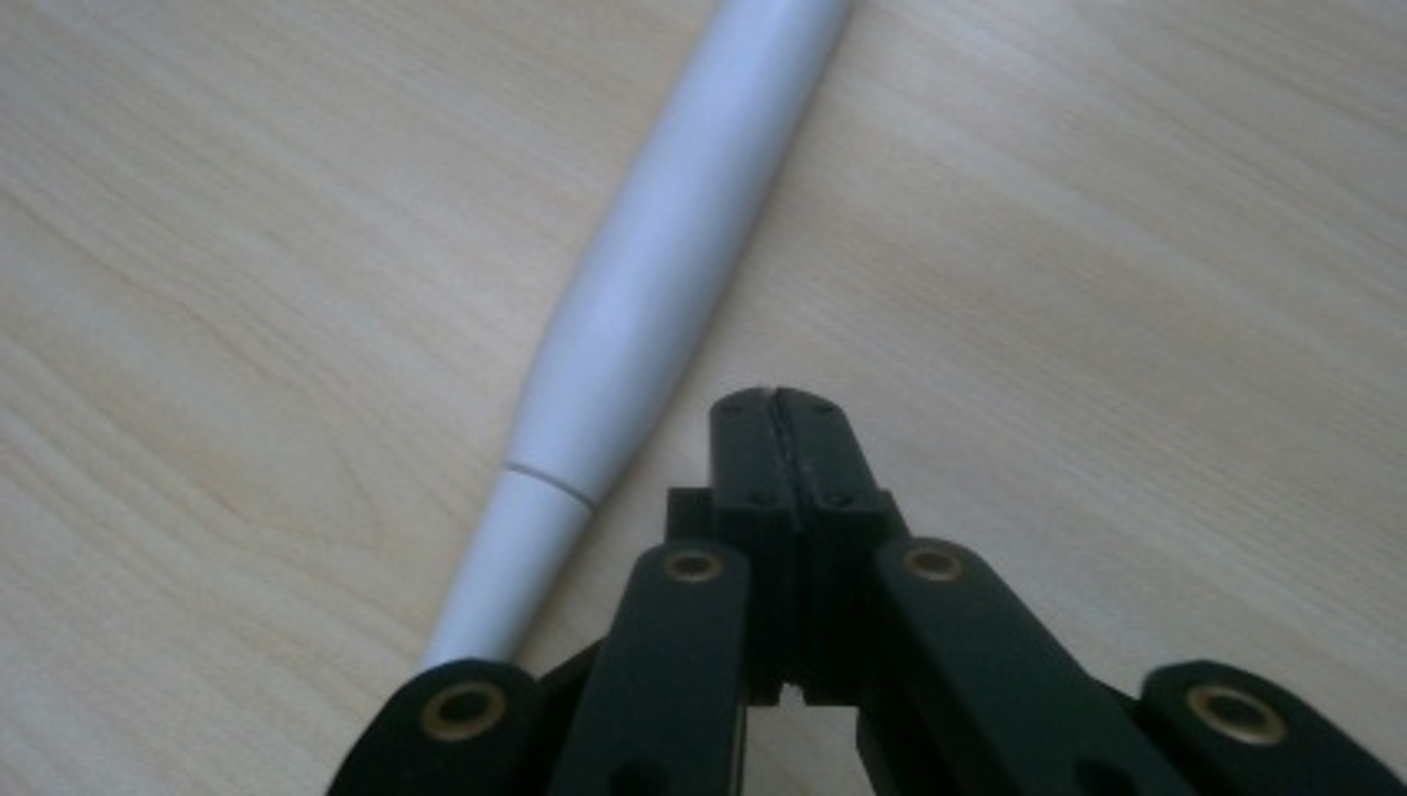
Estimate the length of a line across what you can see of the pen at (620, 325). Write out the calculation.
Actual size ≈ 2.5 cm
Edges: (566, 298), (688, 359)
Size in the image = √((688 - 566)² + (359 - 298)²) = 136 px
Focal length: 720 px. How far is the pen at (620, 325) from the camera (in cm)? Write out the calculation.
Depth = focal length · actual size / size in the image = 720 · 2.5 / 136 = 13.2 cm
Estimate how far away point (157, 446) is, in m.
0.13
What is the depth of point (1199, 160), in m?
0.16
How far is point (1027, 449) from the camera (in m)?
0.14
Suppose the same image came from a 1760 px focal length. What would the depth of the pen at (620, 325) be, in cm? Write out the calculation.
Depth = focal length · actual size / size in the image = 1760 · 2.5 / 136 = 32.4 cm
